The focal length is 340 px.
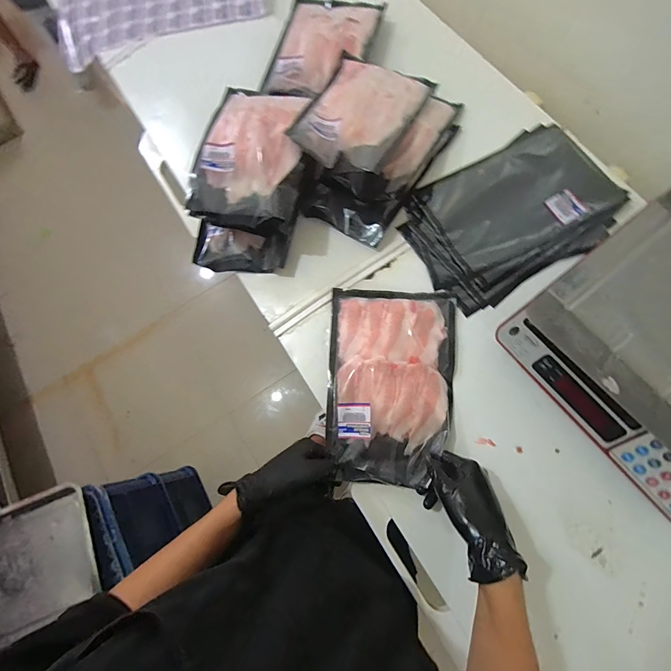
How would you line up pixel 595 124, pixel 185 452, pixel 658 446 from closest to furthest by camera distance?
pixel 658 446, pixel 595 124, pixel 185 452

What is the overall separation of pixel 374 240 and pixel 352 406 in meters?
0.28

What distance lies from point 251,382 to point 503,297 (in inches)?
54.36

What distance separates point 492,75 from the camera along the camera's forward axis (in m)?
0.68

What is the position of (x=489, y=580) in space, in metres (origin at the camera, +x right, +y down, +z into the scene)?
(0.165, 0.263, 0.369)

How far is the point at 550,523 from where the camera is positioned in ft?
1.59

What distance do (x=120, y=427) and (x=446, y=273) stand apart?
5.729ft

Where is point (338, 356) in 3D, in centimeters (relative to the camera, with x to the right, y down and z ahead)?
(0.5, 3.4, 54.3)

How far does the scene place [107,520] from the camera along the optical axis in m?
0.94

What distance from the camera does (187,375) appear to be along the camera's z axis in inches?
68.78

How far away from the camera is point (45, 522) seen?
92.5 cm

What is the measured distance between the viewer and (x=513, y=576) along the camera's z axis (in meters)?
0.37

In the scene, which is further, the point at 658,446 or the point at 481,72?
the point at 481,72

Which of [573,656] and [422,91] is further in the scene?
[422,91]

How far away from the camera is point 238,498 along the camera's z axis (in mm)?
433

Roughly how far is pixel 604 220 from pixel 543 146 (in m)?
0.18

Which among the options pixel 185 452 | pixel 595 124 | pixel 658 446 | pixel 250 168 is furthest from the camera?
pixel 185 452

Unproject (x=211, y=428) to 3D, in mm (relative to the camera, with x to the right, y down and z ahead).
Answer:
(-604, 450, 1675)

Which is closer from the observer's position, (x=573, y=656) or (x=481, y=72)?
(x=573, y=656)

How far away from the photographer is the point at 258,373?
5.679 ft

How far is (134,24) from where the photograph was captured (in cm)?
79.6

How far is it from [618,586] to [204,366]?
1.68 metres

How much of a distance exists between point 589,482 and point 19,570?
51.92 inches
